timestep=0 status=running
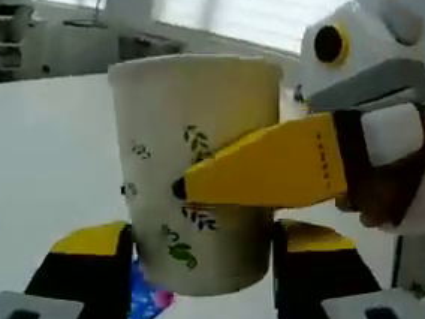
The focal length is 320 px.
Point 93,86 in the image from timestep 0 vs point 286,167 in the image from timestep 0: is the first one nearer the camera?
No.

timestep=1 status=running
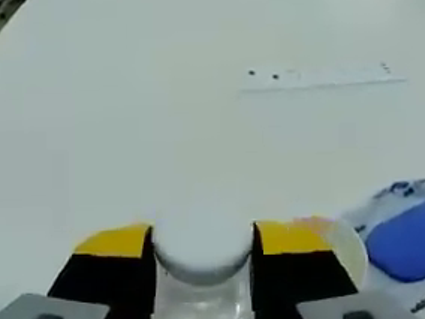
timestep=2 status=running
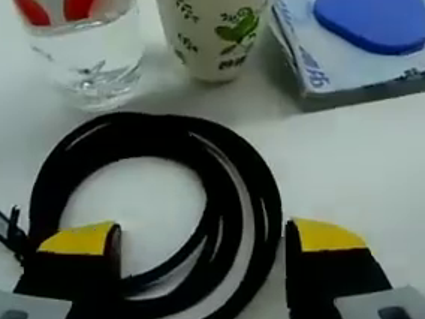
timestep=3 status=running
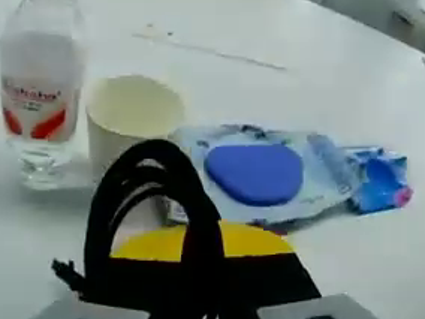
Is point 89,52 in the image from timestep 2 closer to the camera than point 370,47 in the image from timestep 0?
Yes.

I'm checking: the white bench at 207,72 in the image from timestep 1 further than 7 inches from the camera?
Yes.

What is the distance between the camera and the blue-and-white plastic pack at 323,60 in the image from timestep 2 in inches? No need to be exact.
Roughly 7 inches.

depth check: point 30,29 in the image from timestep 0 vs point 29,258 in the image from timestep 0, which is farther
Point 30,29 in the image from timestep 0.

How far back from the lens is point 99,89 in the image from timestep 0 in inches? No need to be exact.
Roughly 42 inches.

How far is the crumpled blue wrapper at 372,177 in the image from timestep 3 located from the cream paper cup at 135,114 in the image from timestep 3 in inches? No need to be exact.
Roughly 13 inches.

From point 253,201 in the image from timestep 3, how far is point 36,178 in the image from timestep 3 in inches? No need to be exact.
Roughly 8 inches.

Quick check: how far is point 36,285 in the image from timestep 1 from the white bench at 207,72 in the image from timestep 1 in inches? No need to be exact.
Roughly 13 inches.

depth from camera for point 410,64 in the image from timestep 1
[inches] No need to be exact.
Roughly 18 inches.

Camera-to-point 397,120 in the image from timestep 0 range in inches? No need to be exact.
Roughly 4 inches.

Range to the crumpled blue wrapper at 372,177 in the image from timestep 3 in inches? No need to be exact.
Roughly 15 inches.

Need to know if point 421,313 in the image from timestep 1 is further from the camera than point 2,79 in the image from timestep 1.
No.

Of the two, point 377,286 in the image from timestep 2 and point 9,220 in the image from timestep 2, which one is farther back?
Point 9,220 in the image from timestep 2.

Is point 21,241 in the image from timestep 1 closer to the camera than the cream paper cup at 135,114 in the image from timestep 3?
No.

